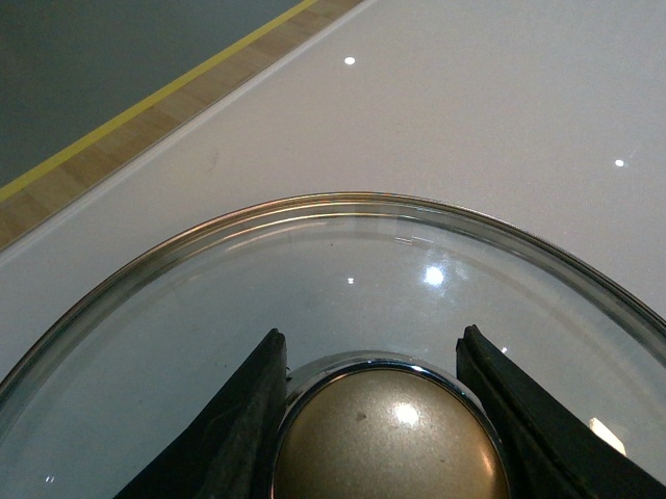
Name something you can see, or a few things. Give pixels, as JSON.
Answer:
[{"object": "glass lid", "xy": [343, 269]}]

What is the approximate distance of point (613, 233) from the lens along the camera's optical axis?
0.185 m

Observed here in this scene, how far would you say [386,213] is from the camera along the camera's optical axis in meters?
0.186

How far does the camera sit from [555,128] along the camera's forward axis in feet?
0.762

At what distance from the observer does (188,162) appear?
0.220 m

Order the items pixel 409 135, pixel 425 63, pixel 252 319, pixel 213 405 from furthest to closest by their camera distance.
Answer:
1. pixel 425 63
2. pixel 409 135
3. pixel 252 319
4. pixel 213 405

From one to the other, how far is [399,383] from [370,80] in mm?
228

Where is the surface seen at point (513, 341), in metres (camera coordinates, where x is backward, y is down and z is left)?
(-0.161, 0.034, -0.071)

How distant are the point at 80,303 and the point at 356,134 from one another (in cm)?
15.7

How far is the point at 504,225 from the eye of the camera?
175 millimetres

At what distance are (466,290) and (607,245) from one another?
0.221 ft

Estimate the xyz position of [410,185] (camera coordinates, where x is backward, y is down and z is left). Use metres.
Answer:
(-0.204, -0.034, -0.039)

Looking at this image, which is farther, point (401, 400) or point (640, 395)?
point (640, 395)

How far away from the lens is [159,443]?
0.487 ft

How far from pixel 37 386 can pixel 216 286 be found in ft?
0.233

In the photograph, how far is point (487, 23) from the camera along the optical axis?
301mm

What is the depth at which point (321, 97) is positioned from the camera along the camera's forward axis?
0.827ft

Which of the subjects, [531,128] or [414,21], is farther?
[414,21]
